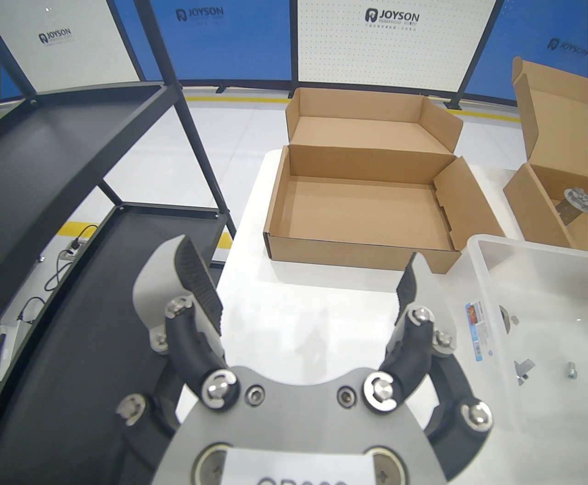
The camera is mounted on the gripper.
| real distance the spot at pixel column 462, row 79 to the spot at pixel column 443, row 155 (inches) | 79.5 |
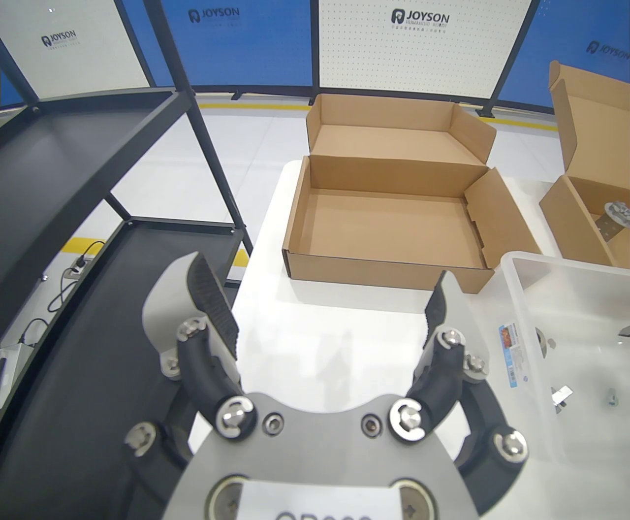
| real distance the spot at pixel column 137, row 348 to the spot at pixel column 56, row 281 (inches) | 38.8 |
